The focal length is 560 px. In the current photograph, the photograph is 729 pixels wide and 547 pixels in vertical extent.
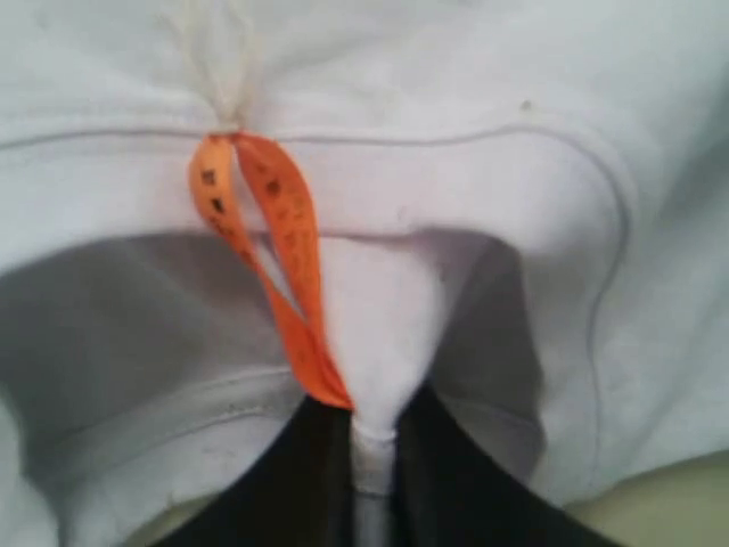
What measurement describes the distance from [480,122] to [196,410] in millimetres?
84

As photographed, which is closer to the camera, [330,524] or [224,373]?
[330,524]

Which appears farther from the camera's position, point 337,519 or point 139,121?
point 139,121

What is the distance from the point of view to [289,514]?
0.06m

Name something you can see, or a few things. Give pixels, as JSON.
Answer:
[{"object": "tag", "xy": [286, 262]}]

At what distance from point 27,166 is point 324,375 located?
0.07m

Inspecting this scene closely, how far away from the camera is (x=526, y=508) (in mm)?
65

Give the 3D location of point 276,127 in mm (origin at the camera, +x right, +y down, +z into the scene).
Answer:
(-17, -23, 109)

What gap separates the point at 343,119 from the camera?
0.11 metres

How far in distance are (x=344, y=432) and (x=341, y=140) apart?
5.4cm

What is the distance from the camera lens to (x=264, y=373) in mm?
119

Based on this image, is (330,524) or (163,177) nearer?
(330,524)

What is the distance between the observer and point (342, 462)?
0.258 ft

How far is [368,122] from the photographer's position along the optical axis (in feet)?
0.36

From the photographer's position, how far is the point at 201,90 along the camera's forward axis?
109mm

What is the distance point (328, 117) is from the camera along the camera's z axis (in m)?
0.11

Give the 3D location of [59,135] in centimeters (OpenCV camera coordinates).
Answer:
(-5.6, -2.1, 10.5)

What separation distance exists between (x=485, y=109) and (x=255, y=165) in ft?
0.15
